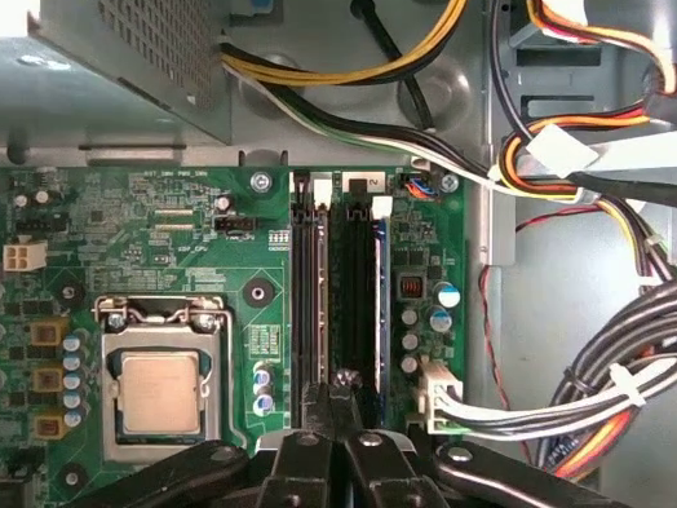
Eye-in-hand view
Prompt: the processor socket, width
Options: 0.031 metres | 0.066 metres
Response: 0.031 metres

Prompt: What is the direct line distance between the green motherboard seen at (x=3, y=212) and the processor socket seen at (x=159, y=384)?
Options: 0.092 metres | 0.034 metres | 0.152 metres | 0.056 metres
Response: 0.092 metres

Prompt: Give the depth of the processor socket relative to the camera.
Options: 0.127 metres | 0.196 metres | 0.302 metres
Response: 0.196 metres

